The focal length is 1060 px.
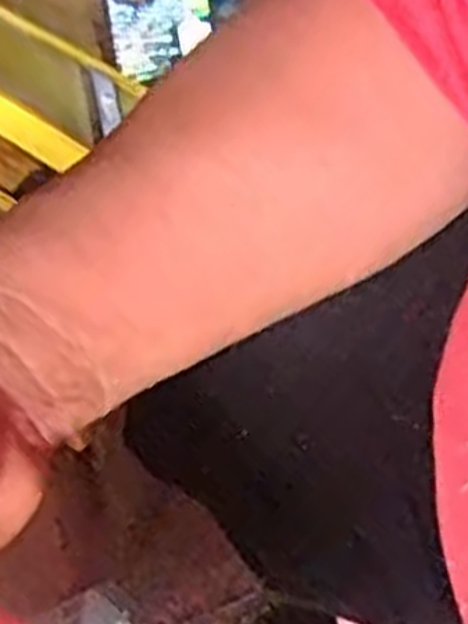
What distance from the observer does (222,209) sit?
0.317m

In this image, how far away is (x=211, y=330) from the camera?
328 mm

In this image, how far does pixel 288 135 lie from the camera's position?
0.329m

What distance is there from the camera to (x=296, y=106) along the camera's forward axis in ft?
1.088

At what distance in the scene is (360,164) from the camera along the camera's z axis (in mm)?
334

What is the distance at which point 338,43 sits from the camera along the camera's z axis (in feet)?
1.105

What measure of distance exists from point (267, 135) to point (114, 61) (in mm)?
463

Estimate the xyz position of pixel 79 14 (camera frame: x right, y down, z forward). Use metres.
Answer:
(-0.117, -0.226, 0.861)

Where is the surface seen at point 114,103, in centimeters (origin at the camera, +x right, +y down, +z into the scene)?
(-7.8, -13.6, 72.9)

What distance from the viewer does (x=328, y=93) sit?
1.094 ft

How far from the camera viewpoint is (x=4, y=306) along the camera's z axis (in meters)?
0.285

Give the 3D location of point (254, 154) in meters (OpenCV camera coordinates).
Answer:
(0.007, -0.046, 0.325)

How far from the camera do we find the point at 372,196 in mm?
337
